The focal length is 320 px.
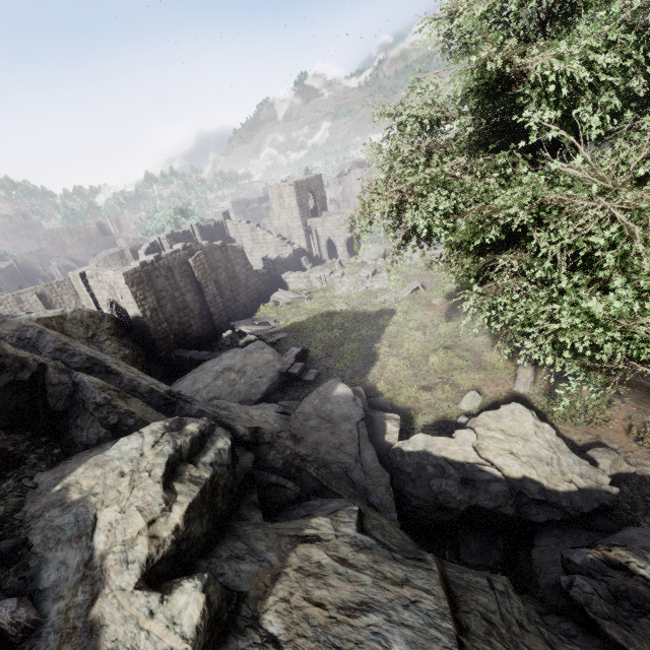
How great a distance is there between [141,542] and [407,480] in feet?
23.5

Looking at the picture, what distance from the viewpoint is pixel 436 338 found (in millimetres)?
17984

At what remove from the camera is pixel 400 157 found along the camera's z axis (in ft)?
30.2

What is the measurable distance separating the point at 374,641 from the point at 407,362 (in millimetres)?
13759

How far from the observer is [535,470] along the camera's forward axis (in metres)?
8.17

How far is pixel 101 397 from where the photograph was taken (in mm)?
6820

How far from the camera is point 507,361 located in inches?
570

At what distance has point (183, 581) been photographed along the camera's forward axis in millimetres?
3789

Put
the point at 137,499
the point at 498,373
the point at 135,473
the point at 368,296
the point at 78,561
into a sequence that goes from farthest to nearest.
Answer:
the point at 368,296 → the point at 498,373 → the point at 135,473 → the point at 137,499 → the point at 78,561

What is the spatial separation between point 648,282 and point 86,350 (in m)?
15.2

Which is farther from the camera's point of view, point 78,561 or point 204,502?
point 204,502

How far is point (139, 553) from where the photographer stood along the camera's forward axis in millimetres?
4129

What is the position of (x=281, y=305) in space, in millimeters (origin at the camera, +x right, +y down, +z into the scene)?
(-3899, -1789, 29359)

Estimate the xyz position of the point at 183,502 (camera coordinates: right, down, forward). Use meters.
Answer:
(-2.09, 2.61, 4.79)

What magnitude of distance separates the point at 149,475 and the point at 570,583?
653 cm

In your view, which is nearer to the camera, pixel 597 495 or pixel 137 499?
pixel 137 499

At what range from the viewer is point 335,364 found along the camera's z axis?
59.7 feet

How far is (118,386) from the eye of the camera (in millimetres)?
9844

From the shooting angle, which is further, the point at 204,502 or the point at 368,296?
the point at 368,296

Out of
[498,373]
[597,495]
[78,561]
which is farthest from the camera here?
[498,373]

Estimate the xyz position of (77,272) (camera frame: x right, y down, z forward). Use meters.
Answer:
(-16.22, -3.43, 21.31)

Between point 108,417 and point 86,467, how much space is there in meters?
1.26

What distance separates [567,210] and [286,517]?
7347 mm
